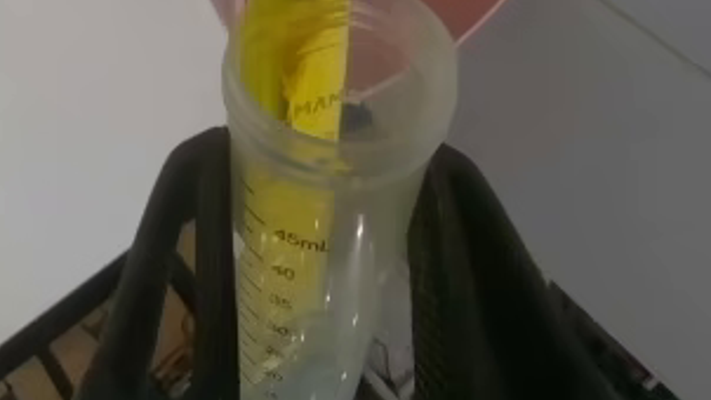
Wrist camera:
Query: closer one? the spot at (705, 387) / the spot at (335, 222)
Reply in plain English.
Result: In the depth comparison of the spot at (705, 387) and the spot at (335, 222), the closer one is the spot at (335, 222).
Query: Tell me how far into the scene the spot at (693, 271) sits, measured from the camera. Measure in centimeters. Round it. Reply in plain English.
Result: The z-distance from the camera to the spot at (693, 271) is 50 centimeters.
Query: what's the real distance the spot at (156, 170) to the spot at (705, 358)
Measure in centimeters. Round it. Reply in plain English.
Result: The direct distance between the spot at (156, 170) and the spot at (705, 358) works out to 38 centimeters.
Query: Find the difference in distance from the camera, the spot at (488, 85) versus the spot at (156, 170). Measure in centimeters. Round it. Reply in plain English.
Result: Taking the spot at (156, 170) as the reference, the spot at (488, 85) is farther away by 21 centimeters.
Query: Q: distance between the spot at (488, 85) and the spot at (705, 387) in centimeters? Round it. Reply in plain English.
Result: In the real scene, the spot at (488, 85) and the spot at (705, 387) are separated by 25 centimeters, point to point.
Query: In this picture, how far from the camera is the spot at (702, 29) in centimeters? Round it. Reply in plain English.
Result: The spot at (702, 29) has a depth from the camera of 39 centimeters.
